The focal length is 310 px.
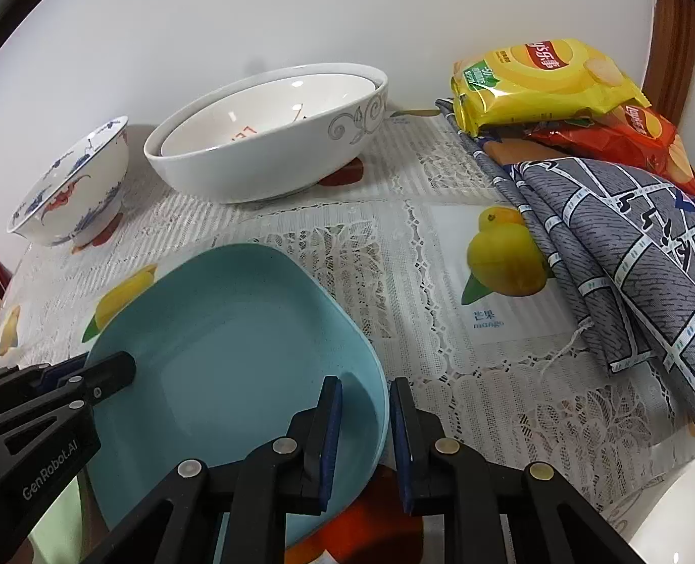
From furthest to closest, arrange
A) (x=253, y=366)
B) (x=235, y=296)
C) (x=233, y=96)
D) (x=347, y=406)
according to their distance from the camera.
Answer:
1. (x=233, y=96)
2. (x=235, y=296)
3. (x=253, y=366)
4. (x=347, y=406)

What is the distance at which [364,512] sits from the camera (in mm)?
97

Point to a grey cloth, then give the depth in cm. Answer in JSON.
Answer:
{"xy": [628, 247], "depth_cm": 9.7}

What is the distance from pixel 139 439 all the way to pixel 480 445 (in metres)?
0.168

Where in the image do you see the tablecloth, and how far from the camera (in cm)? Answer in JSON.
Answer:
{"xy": [461, 393], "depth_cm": 12.3}

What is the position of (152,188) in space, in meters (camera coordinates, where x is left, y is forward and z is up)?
(0.212, 0.281, 0.105)

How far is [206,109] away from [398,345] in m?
0.282

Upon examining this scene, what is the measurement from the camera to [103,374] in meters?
0.115

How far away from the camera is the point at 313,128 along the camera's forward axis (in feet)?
0.512

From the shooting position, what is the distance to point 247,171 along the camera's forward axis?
16.9 centimetres

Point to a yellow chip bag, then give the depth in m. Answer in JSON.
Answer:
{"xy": [542, 83], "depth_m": 0.182}

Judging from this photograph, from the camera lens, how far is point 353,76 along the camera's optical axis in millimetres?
238

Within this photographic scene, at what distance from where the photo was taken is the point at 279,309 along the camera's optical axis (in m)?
0.157

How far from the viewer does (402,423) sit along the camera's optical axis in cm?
8.4

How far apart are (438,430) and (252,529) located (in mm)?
59

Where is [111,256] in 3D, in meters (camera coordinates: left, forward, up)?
(0.209, 0.218, 0.028)

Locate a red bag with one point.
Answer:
(628, 138)

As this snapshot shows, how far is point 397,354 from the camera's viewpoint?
138 mm

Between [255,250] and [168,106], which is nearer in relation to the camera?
[255,250]

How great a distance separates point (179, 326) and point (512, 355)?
17.6 centimetres

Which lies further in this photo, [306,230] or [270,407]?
[306,230]
